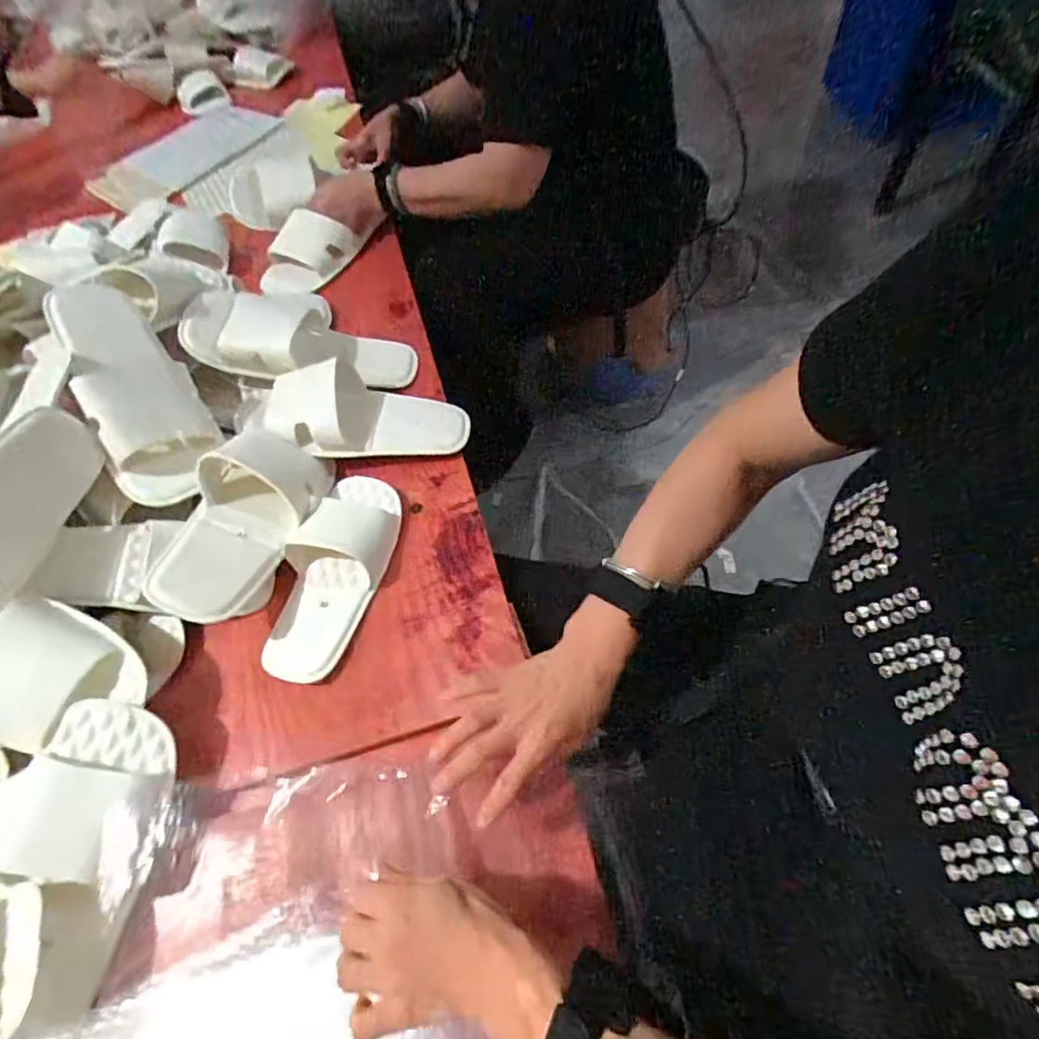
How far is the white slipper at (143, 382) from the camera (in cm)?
60.9
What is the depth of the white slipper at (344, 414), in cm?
68.4
